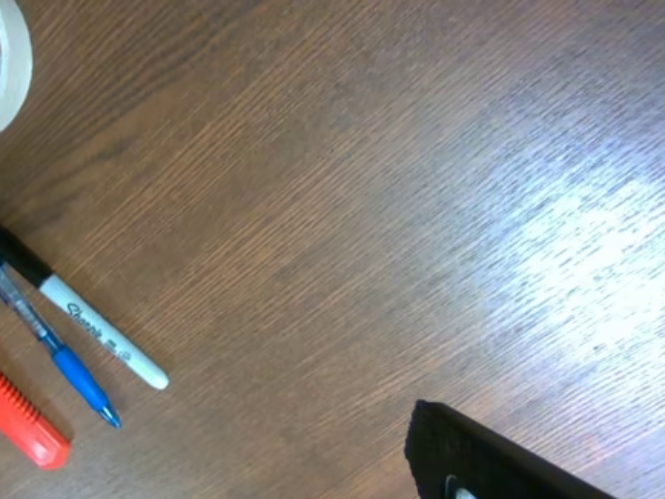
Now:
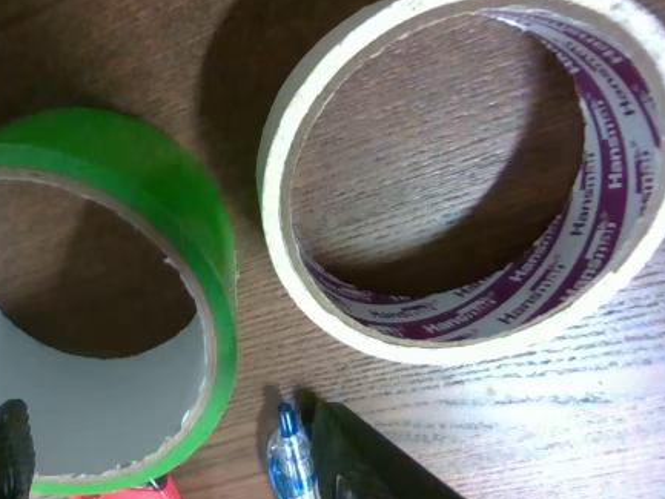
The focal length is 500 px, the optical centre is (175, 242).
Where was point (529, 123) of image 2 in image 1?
out of view
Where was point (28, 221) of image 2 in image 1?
out of view
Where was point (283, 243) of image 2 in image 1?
out of view
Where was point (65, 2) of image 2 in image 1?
out of view
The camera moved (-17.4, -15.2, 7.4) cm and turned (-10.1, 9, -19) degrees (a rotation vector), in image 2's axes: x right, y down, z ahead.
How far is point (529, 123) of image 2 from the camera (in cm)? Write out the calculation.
In image 1: out of view, so can't triangulate
Estimated depth ≈ 12.7 cm
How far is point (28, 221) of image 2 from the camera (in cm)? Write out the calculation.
In image 1: out of view, so can't triangulate
Estimated depth ≈ 15.2 cm
